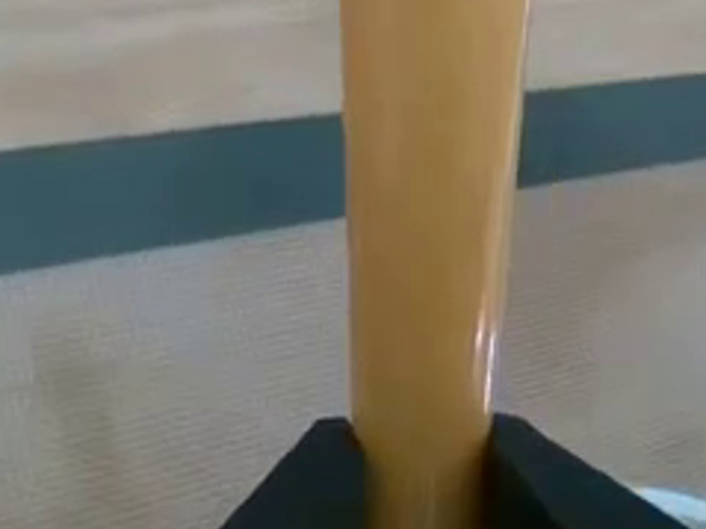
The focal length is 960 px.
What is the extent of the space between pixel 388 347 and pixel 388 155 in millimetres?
20

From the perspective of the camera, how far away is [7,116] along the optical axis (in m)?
0.19

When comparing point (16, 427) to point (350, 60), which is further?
point (16, 427)

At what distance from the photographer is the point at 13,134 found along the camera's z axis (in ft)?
0.64

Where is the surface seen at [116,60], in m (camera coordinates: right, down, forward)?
(-0.051, -0.044, 0.207)

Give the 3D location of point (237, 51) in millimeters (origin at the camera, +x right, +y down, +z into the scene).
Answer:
(-27, -49, 219)

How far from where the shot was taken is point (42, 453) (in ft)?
0.59

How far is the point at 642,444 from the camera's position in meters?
0.24

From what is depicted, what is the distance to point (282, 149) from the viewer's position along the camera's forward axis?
217 mm

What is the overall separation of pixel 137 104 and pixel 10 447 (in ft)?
0.25

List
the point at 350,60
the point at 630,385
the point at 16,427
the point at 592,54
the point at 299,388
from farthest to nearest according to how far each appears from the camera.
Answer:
the point at 592,54 > the point at 630,385 > the point at 299,388 > the point at 16,427 > the point at 350,60

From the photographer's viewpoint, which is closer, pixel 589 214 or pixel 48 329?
pixel 48 329

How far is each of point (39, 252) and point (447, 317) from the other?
0.12 metres

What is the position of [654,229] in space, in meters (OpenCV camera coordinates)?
(0.080, -0.009, 0.256)

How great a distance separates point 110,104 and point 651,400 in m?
0.15

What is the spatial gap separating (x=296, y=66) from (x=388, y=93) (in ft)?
0.46

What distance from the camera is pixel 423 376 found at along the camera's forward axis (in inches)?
3.94

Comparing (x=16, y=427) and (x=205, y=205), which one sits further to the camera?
(x=205, y=205)

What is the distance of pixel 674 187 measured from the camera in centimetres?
26.3

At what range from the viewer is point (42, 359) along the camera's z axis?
0.18m

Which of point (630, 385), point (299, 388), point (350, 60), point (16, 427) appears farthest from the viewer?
point (630, 385)

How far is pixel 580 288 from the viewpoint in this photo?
0.789 feet

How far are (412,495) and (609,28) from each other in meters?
0.20
